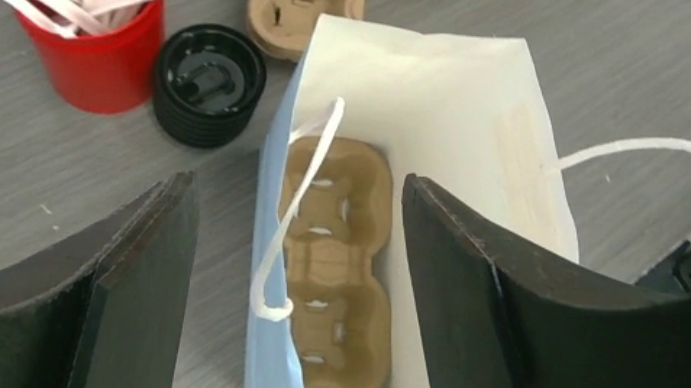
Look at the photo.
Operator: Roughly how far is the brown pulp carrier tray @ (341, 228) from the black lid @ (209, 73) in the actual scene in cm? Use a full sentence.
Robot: The distance of the brown pulp carrier tray @ (341, 228) from the black lid @ (209, 73) is about 18.2 cm.
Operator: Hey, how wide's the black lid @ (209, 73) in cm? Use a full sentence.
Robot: To grasp the black lid @ (209, 73), the gripper must open about 8.6 cm.
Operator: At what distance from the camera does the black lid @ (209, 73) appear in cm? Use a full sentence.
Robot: Along the camera's viewing axis, the black lid @ (209, 73) is 48.0 cm out.
